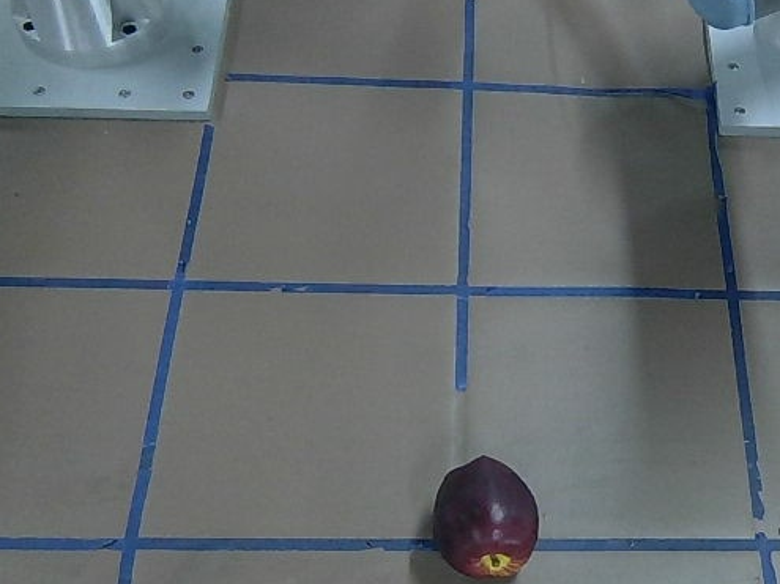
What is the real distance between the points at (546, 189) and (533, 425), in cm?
25.2
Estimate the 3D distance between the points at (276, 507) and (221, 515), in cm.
4.3
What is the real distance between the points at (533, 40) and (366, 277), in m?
0.34
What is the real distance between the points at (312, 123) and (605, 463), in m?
0.45
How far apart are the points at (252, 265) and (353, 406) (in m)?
0.17
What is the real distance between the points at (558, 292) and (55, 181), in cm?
47.4
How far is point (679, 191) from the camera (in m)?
1.04
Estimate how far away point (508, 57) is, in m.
1.11
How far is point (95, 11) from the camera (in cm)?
103.2
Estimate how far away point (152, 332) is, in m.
0.94
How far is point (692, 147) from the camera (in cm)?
106.4
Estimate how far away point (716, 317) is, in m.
0.97
